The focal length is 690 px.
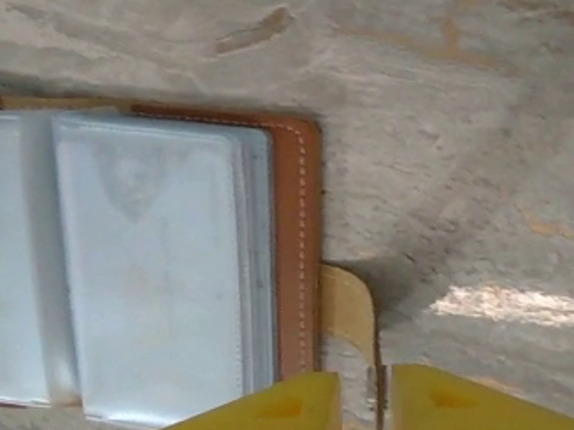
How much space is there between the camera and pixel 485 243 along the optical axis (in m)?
0.17

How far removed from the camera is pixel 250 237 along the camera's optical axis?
0.19m

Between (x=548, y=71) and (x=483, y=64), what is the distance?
0.01 meters

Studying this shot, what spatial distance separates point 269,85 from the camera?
7.24 inches

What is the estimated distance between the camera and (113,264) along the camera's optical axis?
0.21 meters

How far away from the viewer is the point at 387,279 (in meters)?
0.19

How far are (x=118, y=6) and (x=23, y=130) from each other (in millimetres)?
46

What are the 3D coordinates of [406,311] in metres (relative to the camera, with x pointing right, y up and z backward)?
(0.033, -0.026, -0.189)

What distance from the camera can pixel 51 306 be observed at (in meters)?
0.22

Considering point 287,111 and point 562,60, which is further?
point 287,111

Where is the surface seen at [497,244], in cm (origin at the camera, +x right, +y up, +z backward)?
(5.4, -0.8, -17.2)

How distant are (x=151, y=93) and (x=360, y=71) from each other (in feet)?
0.21

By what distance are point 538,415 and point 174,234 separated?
0.440 feet

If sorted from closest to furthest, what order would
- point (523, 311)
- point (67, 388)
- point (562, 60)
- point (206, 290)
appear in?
point (562, 60) < point (523, 311) < point (206, 290) < point (67, 388)

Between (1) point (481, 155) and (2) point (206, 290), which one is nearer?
(1) point (481, 155)

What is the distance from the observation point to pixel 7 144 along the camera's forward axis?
0.21 meters

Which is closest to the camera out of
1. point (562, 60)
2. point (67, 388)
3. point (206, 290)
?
point (562, 60)

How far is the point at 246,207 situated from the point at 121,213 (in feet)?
0.13

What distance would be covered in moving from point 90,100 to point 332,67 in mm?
77

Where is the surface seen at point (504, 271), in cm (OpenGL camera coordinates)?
(5.6, -1.4, -17.4)

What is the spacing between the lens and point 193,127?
0.18 meters

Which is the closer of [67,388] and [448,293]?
[448,293]

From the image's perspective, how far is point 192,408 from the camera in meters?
0.21
